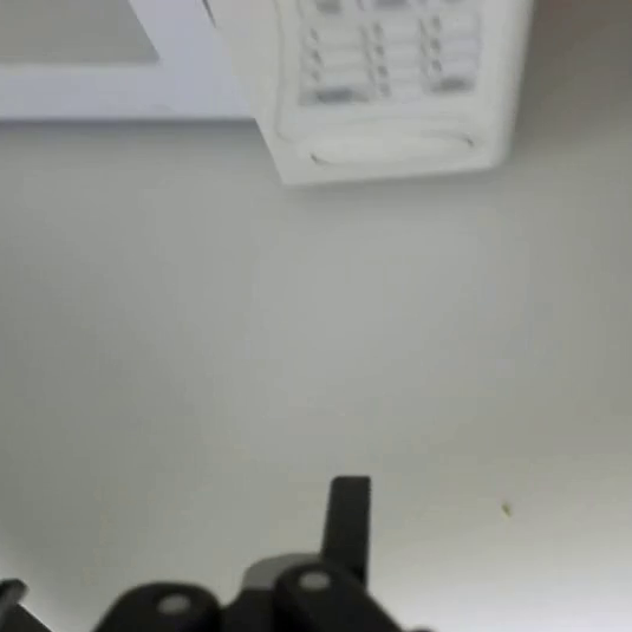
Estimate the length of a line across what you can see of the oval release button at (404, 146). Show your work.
Actual size ≈ 6.5 cm
Endpoints: (310, 151), (472, 143)
Size in pixels = √((472 - 310)² + (151 - 143)²) = 162 px
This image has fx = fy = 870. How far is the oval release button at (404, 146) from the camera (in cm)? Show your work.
Depth = focal length × actual size / size in pixels = 870 × 6.5 / 162 = 34.9 cm
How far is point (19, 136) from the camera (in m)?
0.39
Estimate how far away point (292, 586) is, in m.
0.12
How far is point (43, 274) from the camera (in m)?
0.38
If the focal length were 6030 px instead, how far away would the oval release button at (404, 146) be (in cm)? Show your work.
Depth = focal length × actual size / size in pixels = 6030 × 6.5 / 162 = 241.9 cm
